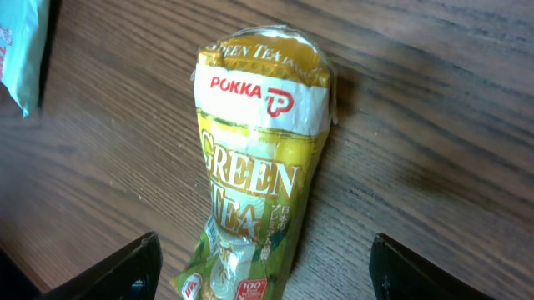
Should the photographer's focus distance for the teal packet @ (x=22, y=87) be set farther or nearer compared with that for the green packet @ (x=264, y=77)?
Farther
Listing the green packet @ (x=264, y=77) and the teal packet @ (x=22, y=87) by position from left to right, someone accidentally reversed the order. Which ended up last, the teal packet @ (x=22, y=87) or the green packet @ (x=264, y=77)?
The teal packet
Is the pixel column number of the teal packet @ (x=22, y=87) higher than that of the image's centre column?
No
